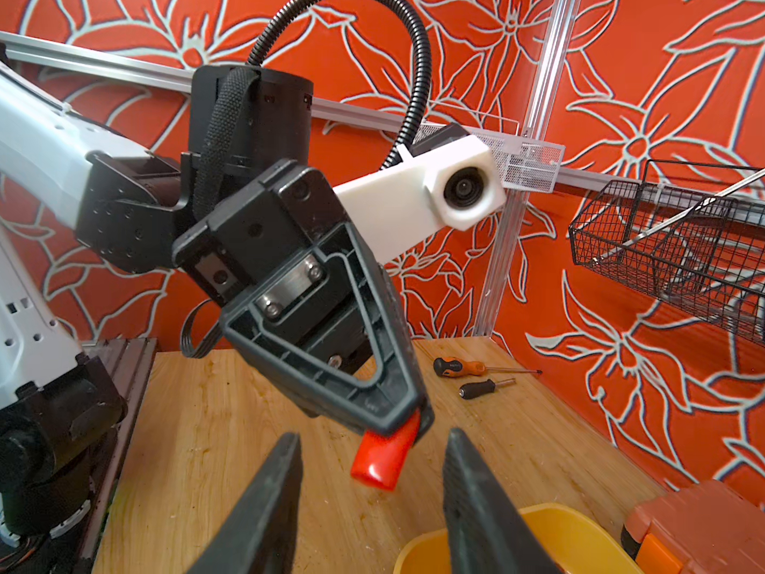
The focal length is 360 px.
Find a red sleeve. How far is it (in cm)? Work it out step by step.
Pixel: (382, 459)
Edges: (364, 434), (407, 453)
Size in pixels = sqrt((407 - 364)^2 + (453 - 434)^2) = 47 px
Real size ≈ 1.3 cm
Depth = focal length * real size / size in pixels = 360 * 1.3 / 47 = 10.0 cm
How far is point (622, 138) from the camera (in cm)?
65.2
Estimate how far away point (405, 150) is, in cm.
20.0
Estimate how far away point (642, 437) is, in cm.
59.8
